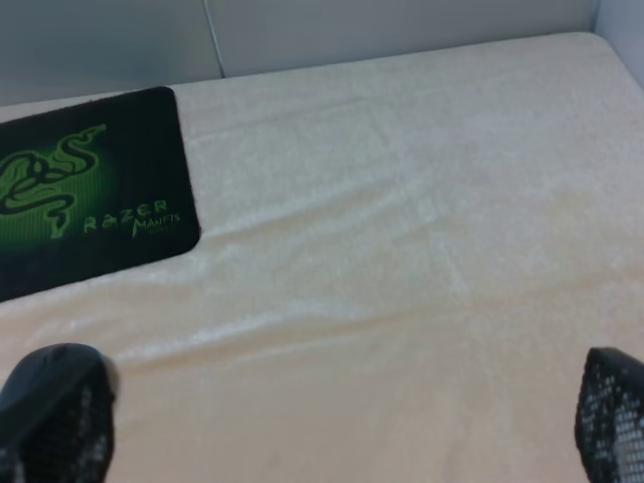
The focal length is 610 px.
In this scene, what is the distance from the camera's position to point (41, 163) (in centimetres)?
59.2

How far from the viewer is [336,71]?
65.4 centimetres

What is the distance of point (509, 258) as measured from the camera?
0.464 m

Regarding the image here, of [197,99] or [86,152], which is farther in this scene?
[197,99]

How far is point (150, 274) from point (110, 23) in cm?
28.0

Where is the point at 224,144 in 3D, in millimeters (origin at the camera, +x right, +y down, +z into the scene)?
(-95, -95, 589)

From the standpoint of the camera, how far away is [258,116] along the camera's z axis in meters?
0.613

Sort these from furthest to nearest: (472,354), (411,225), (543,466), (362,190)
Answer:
(362,190) → (411,225) → (472,354) → (543,466)

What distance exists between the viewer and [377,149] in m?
0.563

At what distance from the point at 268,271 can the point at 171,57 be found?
0.295 metres

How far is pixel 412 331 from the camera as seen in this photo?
1.407 ft

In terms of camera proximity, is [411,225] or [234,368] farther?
[411,225]

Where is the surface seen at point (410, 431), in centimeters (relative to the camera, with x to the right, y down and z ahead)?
(5.3, 11.7, 38.2)

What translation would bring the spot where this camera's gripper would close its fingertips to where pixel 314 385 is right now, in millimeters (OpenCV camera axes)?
(-9, 65, 289)

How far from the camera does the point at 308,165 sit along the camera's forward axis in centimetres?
55.7

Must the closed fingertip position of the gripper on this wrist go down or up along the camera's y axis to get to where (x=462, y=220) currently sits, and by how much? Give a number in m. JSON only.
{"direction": "up", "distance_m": 0.048}

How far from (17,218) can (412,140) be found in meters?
0.359

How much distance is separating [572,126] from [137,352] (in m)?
0.420

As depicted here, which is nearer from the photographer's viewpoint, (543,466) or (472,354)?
(543,466)

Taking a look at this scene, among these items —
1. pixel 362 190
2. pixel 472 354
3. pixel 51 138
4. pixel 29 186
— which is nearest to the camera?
pixel 472 354

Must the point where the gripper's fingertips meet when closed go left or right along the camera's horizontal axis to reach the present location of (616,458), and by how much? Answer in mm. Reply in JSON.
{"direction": "right", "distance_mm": 49}

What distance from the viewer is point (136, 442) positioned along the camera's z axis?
1.296 feet

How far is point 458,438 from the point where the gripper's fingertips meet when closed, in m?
0.282

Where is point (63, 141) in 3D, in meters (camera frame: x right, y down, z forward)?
(-0.258, -0.101, 0.613)

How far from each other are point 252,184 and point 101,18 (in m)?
0.233

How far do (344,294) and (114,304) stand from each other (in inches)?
6.95

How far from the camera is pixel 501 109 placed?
586 mm
